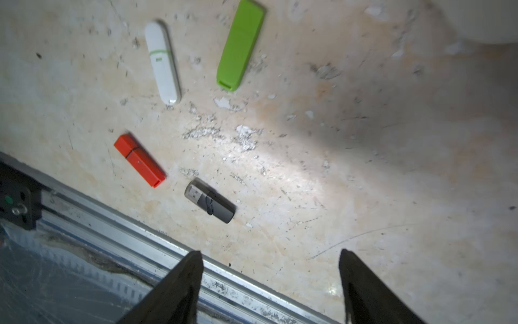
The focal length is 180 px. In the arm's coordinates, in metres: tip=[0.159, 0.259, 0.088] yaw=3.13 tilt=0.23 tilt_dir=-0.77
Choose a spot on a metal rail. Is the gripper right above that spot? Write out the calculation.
Metal rail: pixel (112, 224)
Going straight down, the gripper lands at: (279, 188)
Gap right in the picture ≈ -0.207 m
Gap up in the picture ≈ -0.065 m
Picture right, in the arm's axes = (cos(yaw), sin(yaw)) = (cos(3.13), sin(3.13)) = (-1.000, 0.012)
Picture up, in the arm's axes = (-sin(yaw), cos(yaw)) = (-0.012, -1.000)
Move = gap right × picture right + gap up × picture up = -0.207 × (-1.000, 0.012) + (-0.065) × (-0.012, -1.000) = (0.208, 0.063) m
Goal = tip + move = (0.159, 0.259) + (0.208, 0.063) = (0.367, 0.322) m
Distance to move = √(0.208² + 0.063²) = 0.217 m
Lined up (within 0.02 m)? 0.217 ≥ 0.02, so no
